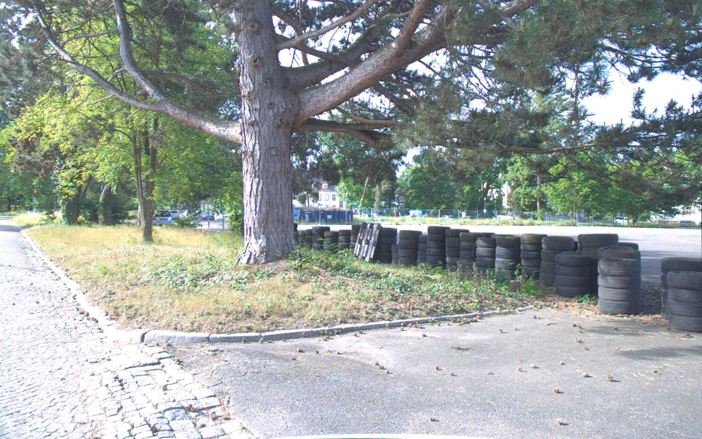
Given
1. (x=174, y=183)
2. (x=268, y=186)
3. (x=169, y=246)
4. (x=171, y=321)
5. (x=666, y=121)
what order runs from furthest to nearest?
(x=174, y=183) > (x=169, y=246) > (x=666, y=121) > (x=268, y=186) > (x=171, y=321)

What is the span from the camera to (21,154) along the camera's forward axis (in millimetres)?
35917

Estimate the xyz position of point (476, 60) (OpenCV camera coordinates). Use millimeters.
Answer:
(1409, -1737, 6936)

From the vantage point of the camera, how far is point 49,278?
45.9 ft

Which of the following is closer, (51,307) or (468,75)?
(468,75)

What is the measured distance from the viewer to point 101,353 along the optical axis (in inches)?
260

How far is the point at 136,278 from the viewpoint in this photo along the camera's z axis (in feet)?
37.4

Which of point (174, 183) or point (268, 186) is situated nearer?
point (268, 186)

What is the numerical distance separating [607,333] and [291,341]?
13.4 feet

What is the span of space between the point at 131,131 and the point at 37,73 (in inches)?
290

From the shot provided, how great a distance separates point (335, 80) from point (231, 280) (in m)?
3.92

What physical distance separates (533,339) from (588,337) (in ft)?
2.44

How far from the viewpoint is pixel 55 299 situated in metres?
10.8

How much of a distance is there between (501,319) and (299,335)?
3112 mm

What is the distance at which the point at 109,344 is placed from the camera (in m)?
7.00

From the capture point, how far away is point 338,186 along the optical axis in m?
18.6

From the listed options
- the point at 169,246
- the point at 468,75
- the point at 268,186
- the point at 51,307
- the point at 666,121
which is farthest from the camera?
the point at 169,246

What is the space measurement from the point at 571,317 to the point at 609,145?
4.17m

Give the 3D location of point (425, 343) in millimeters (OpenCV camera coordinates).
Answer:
(797, 1412, 6876)

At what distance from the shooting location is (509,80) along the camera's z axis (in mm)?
5607

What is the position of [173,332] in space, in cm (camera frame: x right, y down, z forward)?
(-213, 129, 685)

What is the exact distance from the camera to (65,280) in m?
13.6

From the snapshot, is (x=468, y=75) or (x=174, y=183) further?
(x=174, y=183)
